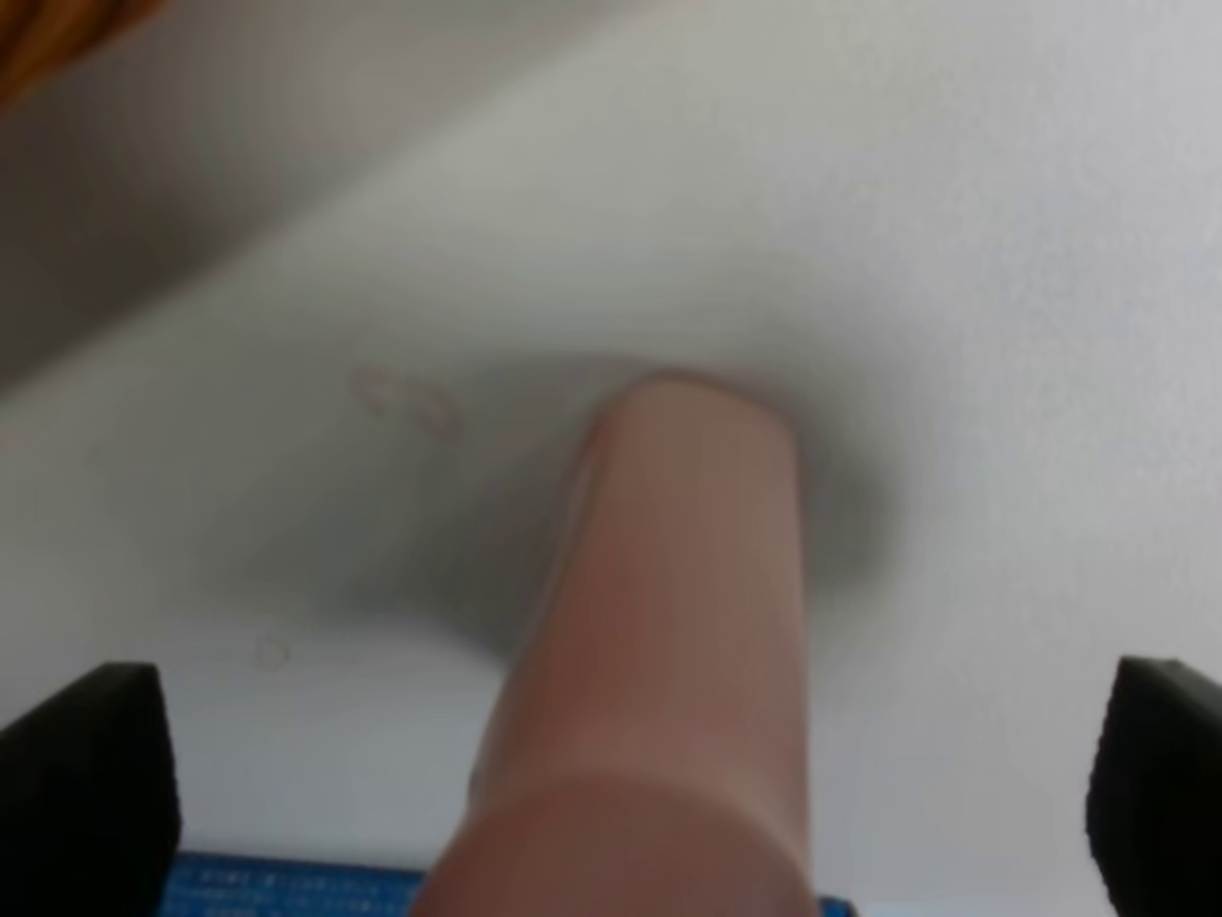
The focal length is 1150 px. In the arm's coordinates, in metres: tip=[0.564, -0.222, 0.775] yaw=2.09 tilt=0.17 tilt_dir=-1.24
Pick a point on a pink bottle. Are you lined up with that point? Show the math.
Pink bottle: at (659, 652)
Going straight down, the gripper lands at: (696, 552)
Error right in the image ≈ 0.002 m
Error up in the image ≈ 0.020 m, after correcting for the viewing angle (in raw pixels, the point is below the landing spot)
Image right, in the arm's axes = (cos(yaw), sin(yaw)) = (cos(2.09), sin(2.09)) = (-0.496, 0.868)
Image up, in the arm's axes = (-sin(yaw), cos(yaw)) = (-0.868, -0.496)
Move = error right · image right + error up · image up = 0.002 · (-0.496, 0.868) + 0.020 · (-0.868, -0.496) = (-0.018, -0.008) m
New position = tip + move = (0.564, -0.222) + (-0.018, -0.008) = (0.546, -0.230) m
Distance to move = √((-0.018)² + (-0.008)²) = 0.01970 m
Lined up (within 0.02 m)? 0.01970 < 0.02, so yes
